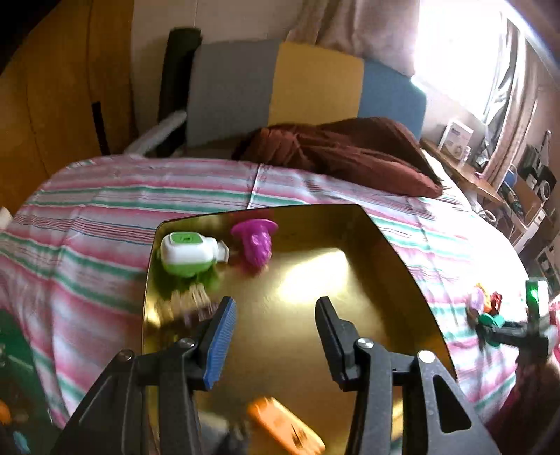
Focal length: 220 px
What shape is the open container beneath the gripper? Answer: Rectangular with rounded corners
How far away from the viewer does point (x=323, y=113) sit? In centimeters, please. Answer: 77.9 centimetres
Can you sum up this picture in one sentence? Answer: A robot's dark gripper reaches over an open container holding a few small colourful objects, set on a striped bed in a sunlit bedroom.
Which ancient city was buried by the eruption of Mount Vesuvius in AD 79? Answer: Pompeii
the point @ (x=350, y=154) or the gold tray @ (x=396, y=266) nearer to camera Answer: the gold tray
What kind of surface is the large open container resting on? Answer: A bed with striped bedding
